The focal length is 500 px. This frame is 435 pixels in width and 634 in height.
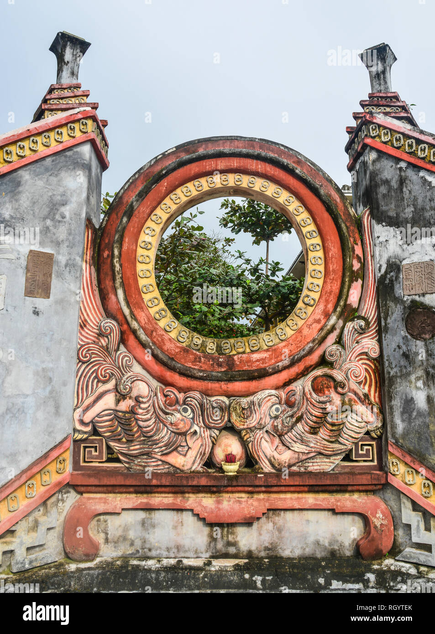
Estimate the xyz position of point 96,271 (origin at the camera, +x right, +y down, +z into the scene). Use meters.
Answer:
(-1.35, -0.51, 5.55)

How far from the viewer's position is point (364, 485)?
4930 mm

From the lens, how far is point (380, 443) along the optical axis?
5.11 meters

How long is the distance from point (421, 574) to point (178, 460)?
2.46m

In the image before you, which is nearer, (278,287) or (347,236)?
(347,236)

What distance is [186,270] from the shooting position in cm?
893

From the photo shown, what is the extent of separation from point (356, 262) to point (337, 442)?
1.96m

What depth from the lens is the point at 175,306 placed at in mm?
8414

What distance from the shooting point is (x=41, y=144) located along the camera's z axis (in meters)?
5.35

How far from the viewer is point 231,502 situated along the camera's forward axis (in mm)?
4879

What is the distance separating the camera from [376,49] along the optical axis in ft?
20.0

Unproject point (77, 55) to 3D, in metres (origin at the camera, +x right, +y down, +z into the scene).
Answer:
(-1.70, -3.18, 6.08)

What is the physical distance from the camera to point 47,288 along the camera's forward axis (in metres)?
5.10

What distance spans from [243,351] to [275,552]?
79.0 inches

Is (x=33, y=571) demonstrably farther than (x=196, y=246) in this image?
No

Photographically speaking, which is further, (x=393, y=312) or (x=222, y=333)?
(x=222, y=333)

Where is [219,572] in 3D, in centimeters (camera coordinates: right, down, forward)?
(2, 233, 456)

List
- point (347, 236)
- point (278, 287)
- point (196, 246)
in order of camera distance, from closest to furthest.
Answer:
point (347, 236) → point (278, 287) → point (196, 246)

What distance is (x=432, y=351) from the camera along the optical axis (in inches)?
198

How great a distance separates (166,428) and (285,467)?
4.13ft

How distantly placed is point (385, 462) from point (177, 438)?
82.3 inches

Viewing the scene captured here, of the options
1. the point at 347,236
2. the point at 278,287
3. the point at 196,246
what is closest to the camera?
the point at 347,236
